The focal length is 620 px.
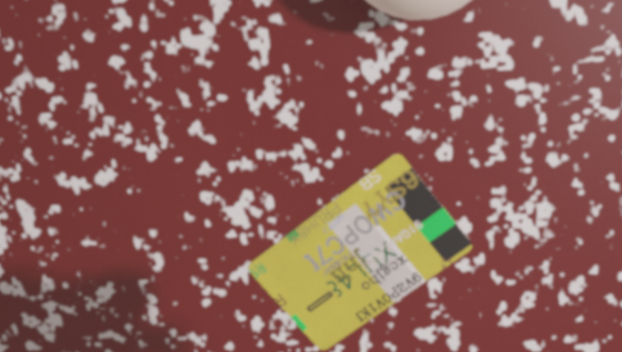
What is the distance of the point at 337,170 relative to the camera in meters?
0.26

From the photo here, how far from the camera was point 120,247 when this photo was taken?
0.28 metres

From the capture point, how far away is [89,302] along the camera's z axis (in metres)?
0.29

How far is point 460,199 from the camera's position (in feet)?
0.84

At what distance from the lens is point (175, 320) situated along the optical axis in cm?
28.9

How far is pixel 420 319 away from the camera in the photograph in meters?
0.27

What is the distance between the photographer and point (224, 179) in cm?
26.8

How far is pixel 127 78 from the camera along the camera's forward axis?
26.1cm

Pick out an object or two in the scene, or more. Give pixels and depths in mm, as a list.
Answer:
- card [360,253]: 268 mm
